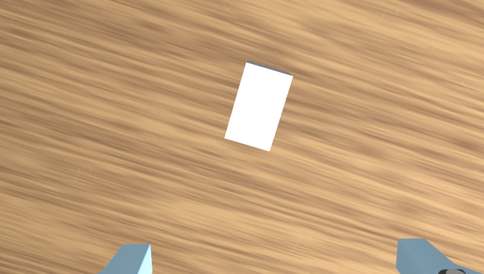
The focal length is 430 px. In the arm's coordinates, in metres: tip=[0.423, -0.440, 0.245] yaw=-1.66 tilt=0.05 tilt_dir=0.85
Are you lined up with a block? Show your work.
Block: at (258, 105)
Spot straight below the gripper: (263, 117)
Offset right in the image ≈ -0.004 m
Offset up in the image ≈ 0.011 m
Image right, in the arm's axes = (cos(yaw), sin(yaw)) = (cos(-1.66), sin(-1.66)) = (-0.089, -0.996)
Image up, in the arm's axes = (-sin(yaw), cos(yaw)) = (0.996, -0.089)
Move = offset right × image right + offset up × image up = -0.004 × (-0.089, -0.996) + 0.011 × (0.996, -0.089) = (0.011, 0.003) m
Target = tip + move = (0.423, -0.440) + (0.011, 0.003) = (0.434, -0.437) m
Distance to move = √(0.011² + 0.003²) = 0.011 m
Lined up (within 0.02 m)? 0.011 < 0.02, so yes
